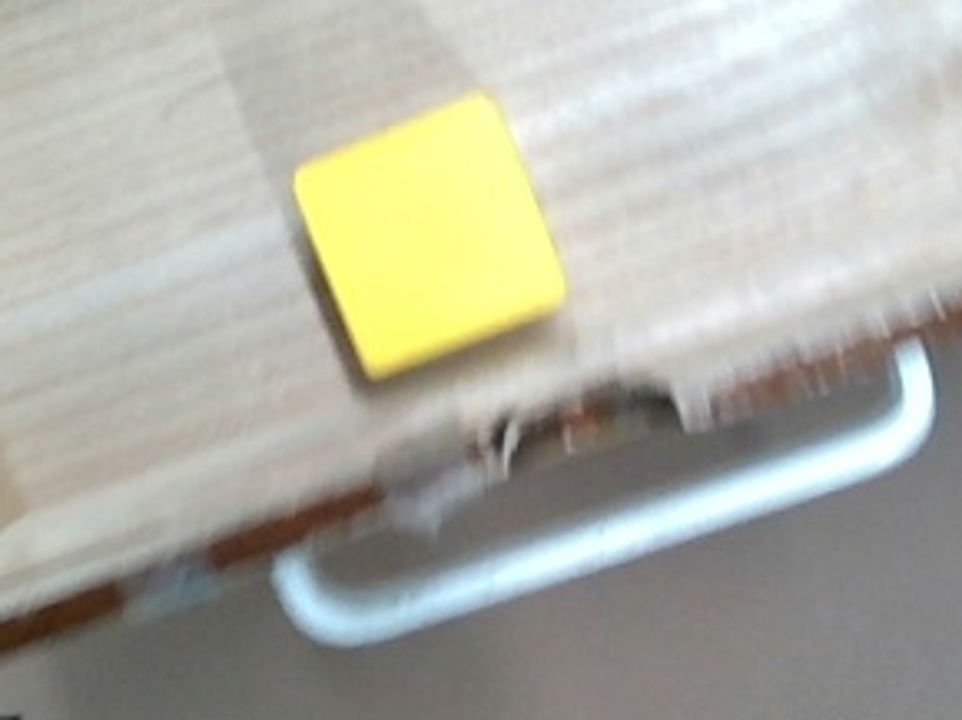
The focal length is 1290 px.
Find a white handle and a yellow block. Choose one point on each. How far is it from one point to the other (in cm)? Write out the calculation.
White handle: at (336, 615), depth ≈ 31.1 cm
Yellow block: at (439, 260), depth ≈ 28.3 cm
Offset across the image ≈ 8.9 cm
Depth offset = 31.1 - 28.3 = 2.8 cm
Total distance = √(offset across the image² + depth offset²) = √(8.9² + 2.8²) = 9.3 cm
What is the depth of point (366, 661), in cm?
45.0
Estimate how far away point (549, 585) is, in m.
0.446
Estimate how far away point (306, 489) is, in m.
0.279
